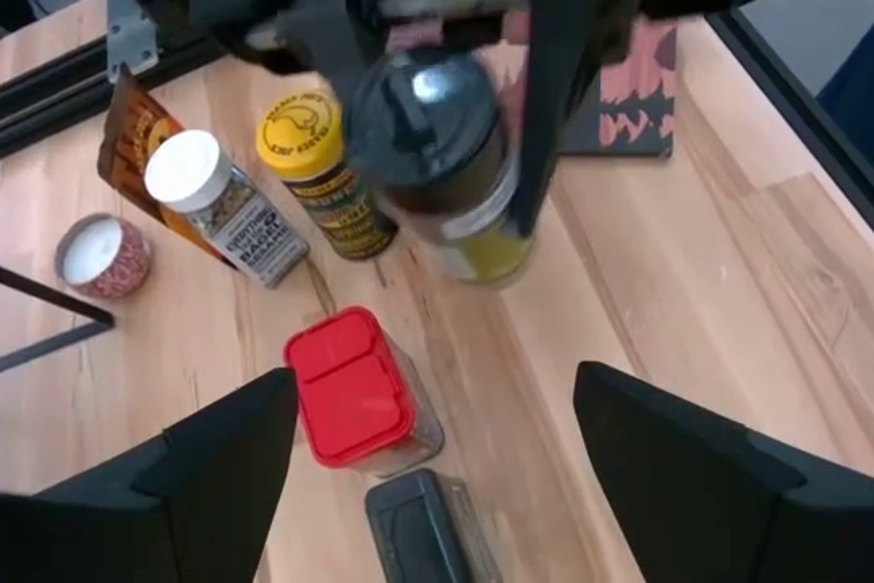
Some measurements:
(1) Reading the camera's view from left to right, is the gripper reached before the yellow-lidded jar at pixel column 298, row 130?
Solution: No
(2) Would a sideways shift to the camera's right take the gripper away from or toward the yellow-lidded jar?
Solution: Away from
